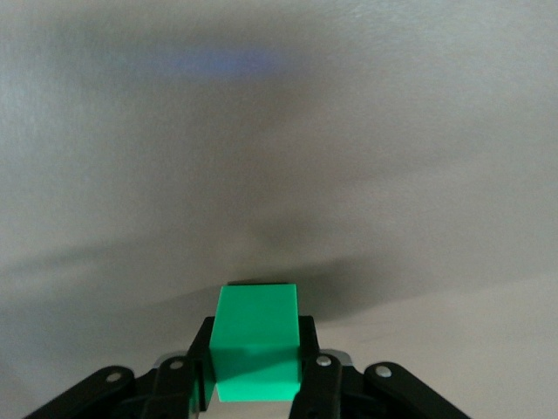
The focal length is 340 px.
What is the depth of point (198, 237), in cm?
15.1
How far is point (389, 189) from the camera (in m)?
0.140
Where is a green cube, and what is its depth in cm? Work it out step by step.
Position in the image: (256, 341)
Opposite edges: (253, 284), (256, 400)
Size in pixels = √((256 - 253)² + (400 - 284)²) = 116 px
Real size ≈ 4.8 cm
Distance = focal length × real size / size in pixels = 340 × 4.8 / 116 = 14.1 cm
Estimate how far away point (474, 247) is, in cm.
15.4
